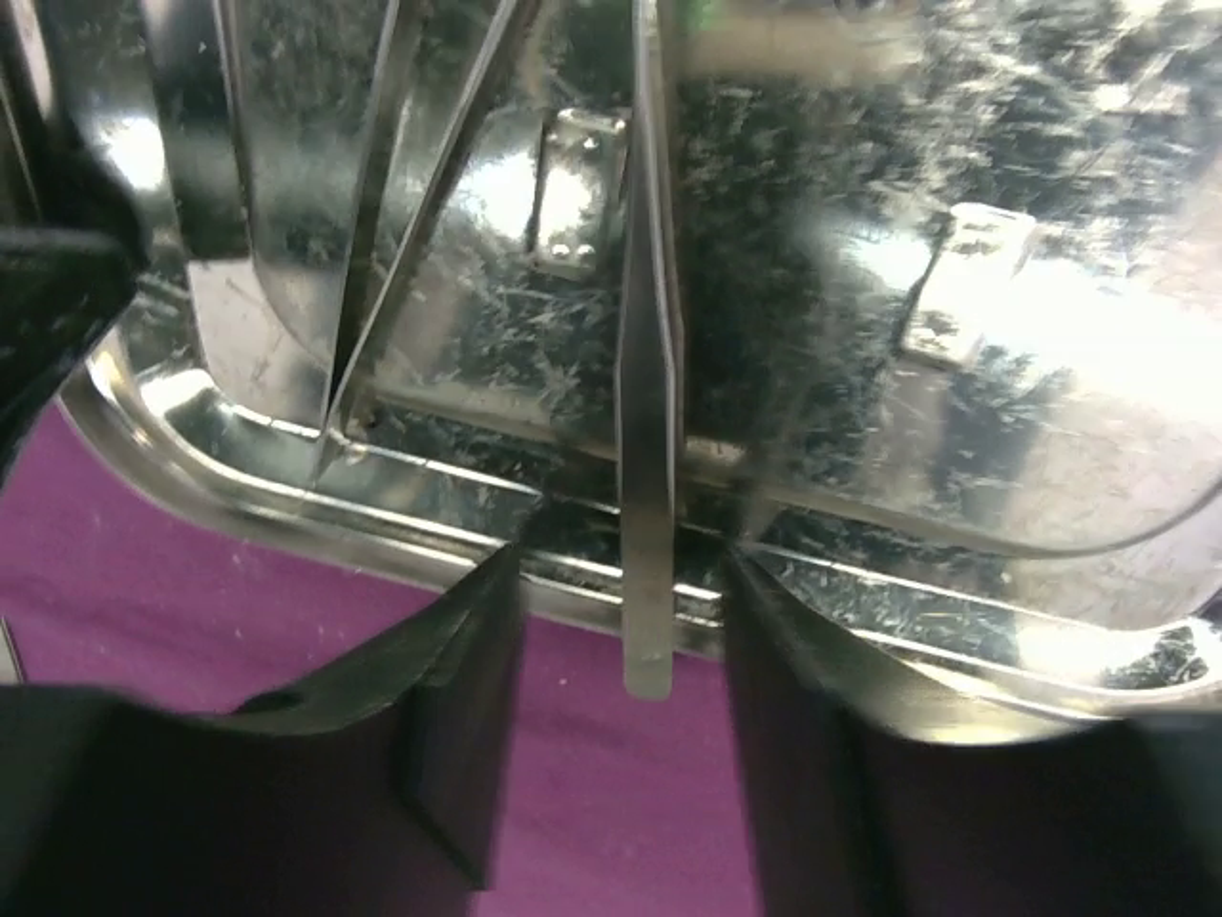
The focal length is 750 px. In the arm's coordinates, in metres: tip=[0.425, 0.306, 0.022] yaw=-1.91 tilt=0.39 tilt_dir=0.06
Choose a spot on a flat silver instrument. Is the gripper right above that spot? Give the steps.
Flat silver instrument: pixel (650, 383)
Going straight down, the gripper lands at: (619, 560)
Offset right in the picture ≈ 0.005 m
Offset up in the picture ≈ 0.040 m
Picture right, in the arm's axes = (cos(yaw), sin(yaw)) = (cos(-1.91), sin(-1.91)) = (-0.333, -0.943)
Picture up, in the arm's axes = (-sin(yaw), cos(yaw)) = (0.943, -0.333)
Move = offset right × picture right + offset up × picture up = 0.005 × (-0.333, -0.943) + 0.040 × (0.943, -0.333) = (0.036, -0.018) m
Goal = tip + move = (0.425, 0.306) + (0.036, -0.018) = (0.461, 0.288) m
Distance to move = √(0.036² + (-0.018)²) = 0.040 m
Lined up (within 0.02 m)? 0.040 ≥ 0.02, so no
